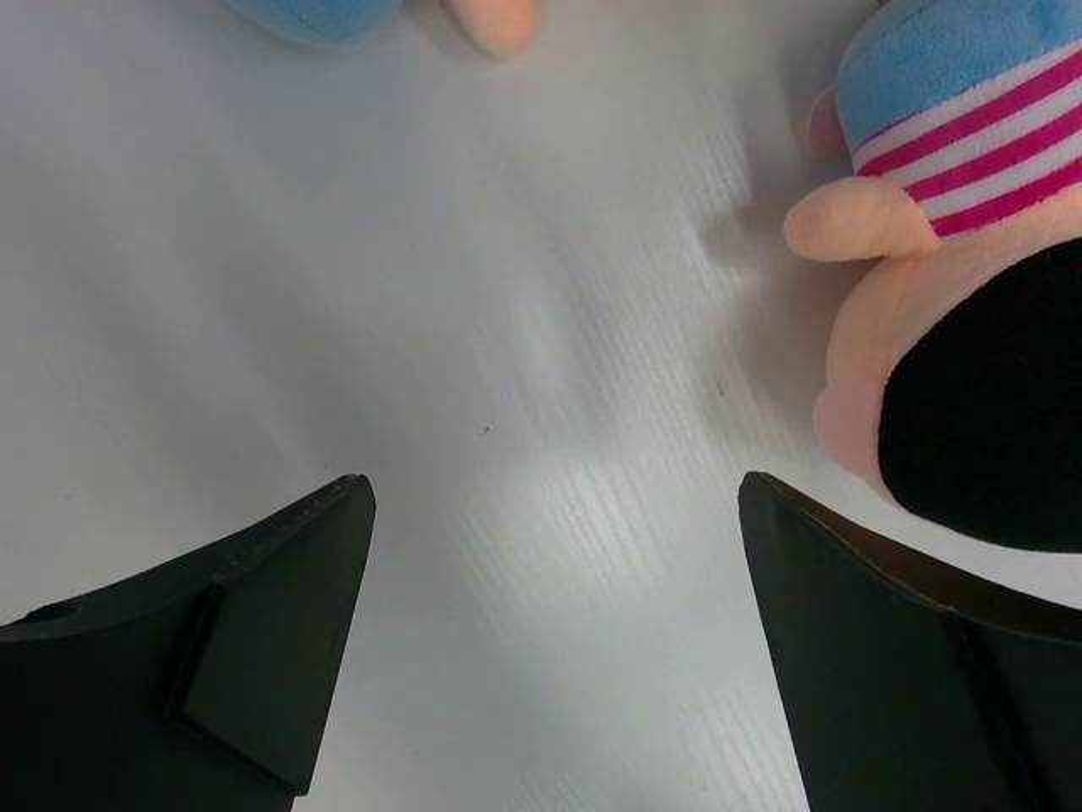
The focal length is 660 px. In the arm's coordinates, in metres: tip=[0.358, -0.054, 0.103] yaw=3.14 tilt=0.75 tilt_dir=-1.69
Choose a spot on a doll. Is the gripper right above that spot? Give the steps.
Doll: at (966, 305)
Spot straight below the gripper: (530, 431)
Gap right in the image ≈ 0.113 m
Gap up in the image ≈ 0.041 m
Image right, in the arm's axes = (cos(yaw), sin(yaw)) = (cos(3.14), sin(3.14)) = (-1.000, 0.002)
Image up, in the arm's axes = (-sin(yaw), cos(yaw)) = (-0.002, -1.000)
Move = gap right × image right + gap up × image up = 0.113 × (-1.000, 0.002) + 0.041 × (-0.002, -1.000) = (-0.113, -0.041) m
Goal = tip + move = (0.358, -0.054) + (-0.113, -0.041) = (0.245, -0.095) m
Length of the move = √((-0.113)² + (-0.041)²) = 0.120 m
Lined up (within 0.02 m)? 0.120 ≥ 0.02, so no
